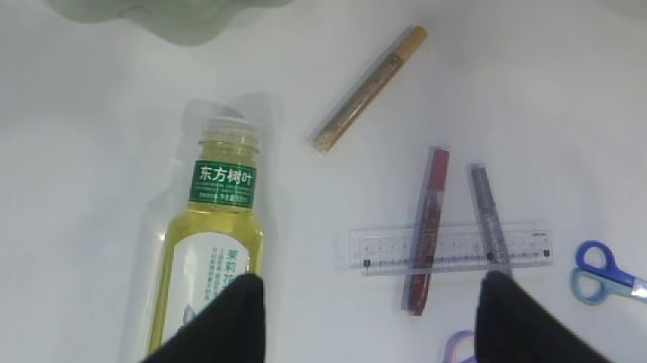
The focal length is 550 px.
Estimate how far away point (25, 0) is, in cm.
37.9
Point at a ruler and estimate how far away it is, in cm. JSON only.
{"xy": [379, 251], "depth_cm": 42.5}
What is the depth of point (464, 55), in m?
0.461
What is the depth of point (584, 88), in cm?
48.8
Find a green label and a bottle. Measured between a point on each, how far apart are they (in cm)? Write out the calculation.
Green label: at (227, 184), depth: about 35.3 cm
Bottle: at (215, 239), depth: about 33.8 cm
Difference in the image plane: about 3.3 cm
Depth difference = 35.3 - 33.8 = 1.5 cm
Straight-line distance = sqrt(difference in the image plane^2 + depth difference^2) = sqrt(3.3^2 + 1.5^2) = 3.6 cm
